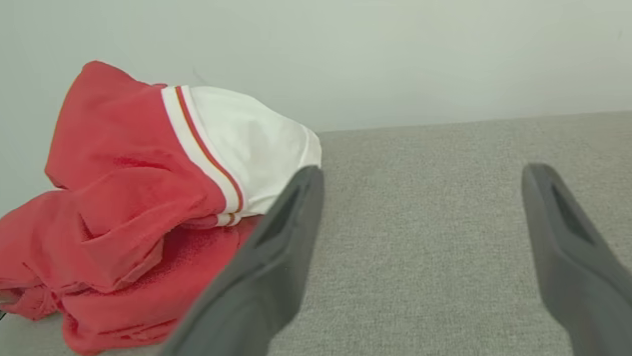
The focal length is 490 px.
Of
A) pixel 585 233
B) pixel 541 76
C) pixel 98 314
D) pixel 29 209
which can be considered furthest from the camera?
pixel 541 76

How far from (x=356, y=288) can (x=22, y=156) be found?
0.688 m

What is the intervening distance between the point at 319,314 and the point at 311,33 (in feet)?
1.367

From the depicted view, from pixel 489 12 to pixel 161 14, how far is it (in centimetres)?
41.1

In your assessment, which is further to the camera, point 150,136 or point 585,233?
point 150,136

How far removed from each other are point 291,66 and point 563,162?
0.388 meters

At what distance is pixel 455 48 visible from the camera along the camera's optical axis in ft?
1.932

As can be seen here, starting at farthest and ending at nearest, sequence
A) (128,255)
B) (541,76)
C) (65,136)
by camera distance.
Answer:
(541,76)
(65,136)
(128,255)

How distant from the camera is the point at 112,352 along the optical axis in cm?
32.2

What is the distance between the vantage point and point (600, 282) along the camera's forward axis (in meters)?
0.074

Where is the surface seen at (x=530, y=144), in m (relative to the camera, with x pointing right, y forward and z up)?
(0.190, 0.404, 0.030)

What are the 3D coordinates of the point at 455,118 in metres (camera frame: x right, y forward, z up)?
(0.190, 0.635, 0.081)

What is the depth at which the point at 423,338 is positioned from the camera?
26.5 cm

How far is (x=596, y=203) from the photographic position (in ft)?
1.029

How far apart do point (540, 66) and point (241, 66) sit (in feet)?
1.278

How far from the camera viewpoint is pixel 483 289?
11.00 inches

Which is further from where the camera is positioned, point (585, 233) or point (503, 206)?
point (503, 206)

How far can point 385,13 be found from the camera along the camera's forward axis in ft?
1.928

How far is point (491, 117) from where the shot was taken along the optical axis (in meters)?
0.622

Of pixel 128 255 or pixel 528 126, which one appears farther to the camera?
pixel 528 126

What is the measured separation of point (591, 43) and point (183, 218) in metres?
0.527

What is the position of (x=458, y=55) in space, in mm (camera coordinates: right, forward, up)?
(181, 592, 156)

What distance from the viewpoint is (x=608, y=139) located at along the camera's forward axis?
0.385 meters
